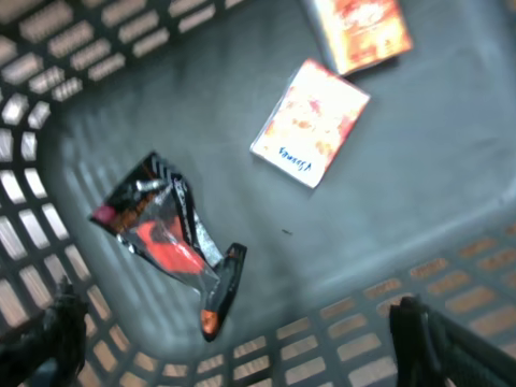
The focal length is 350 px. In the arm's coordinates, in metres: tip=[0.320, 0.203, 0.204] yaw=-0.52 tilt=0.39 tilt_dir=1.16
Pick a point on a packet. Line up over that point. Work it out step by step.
Packet: pixel (146, 214)
Spot straight below the gripper: (248, 219)
Error right in the image ≈ -0.078 m
Error up in the image ≈ 0.005 m
Image right, in the arm's axes = (cos(yaw), sin(yaw)) = (cos(-0.52), sin(-0.52)) = (0.868, -0.497)
Image up, in the arm's axes = (-sin(yaw), cos(yaw)) = (0.497, 0.868)
Move = error right · image right + error up · image up = -0.078 · (0.868, -0.497) + 0.005 · (0.497, 0.868) = (-0.065, 0.043) m
Goal = tip + move = (0.320, 0.203) + (-0.065, 0.043) = (0.255, 0.246) m
Length of the move = √((-0.065)² + 0.043²) = 0.078 m
Lined up already (within 0.02 m)? 0.078 ≥ 0.02, so no
